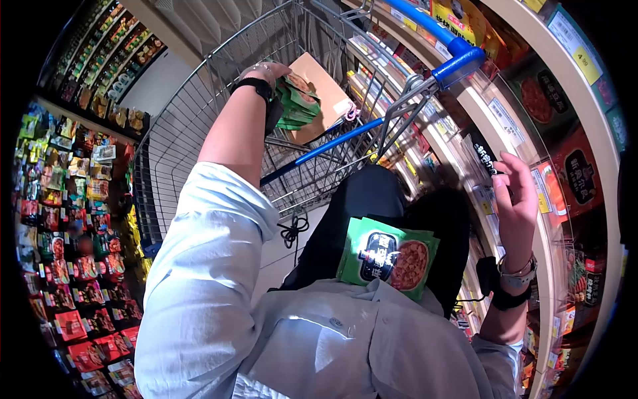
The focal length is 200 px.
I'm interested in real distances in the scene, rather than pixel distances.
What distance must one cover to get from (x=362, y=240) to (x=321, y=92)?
0.357m

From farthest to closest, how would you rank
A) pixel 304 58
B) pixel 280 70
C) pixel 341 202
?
pixel 304 58, pixel 341 202, pixel 280 70

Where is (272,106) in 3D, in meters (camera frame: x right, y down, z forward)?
(-0.084, -0.152, 0.307)

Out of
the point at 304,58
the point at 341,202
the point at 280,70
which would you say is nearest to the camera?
the point at 280,70

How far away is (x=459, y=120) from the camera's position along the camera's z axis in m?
0.405

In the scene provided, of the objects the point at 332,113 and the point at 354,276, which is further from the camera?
the point at 332,113

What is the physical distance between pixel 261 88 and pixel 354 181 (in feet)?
0.884

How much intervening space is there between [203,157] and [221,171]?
0.033m

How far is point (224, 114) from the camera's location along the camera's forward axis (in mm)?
206

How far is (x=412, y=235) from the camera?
32.6 centimetres

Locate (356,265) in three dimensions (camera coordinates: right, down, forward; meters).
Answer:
(0.059, 0.120, 0.345)

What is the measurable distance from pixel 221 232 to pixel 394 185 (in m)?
0.373

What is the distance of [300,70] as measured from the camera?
488mm

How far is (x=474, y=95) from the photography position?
0.237 m

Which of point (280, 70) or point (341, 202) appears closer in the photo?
point (280, 70)

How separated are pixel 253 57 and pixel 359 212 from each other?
58.0 cm

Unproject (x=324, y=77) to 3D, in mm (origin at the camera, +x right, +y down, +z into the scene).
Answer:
(3, -303, 447)

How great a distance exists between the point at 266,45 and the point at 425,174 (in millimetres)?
670

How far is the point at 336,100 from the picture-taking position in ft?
1.429

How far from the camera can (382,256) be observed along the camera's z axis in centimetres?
33.3

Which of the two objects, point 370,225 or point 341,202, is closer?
point 370,225

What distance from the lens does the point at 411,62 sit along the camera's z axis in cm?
40.6

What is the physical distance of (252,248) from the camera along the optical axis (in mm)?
178
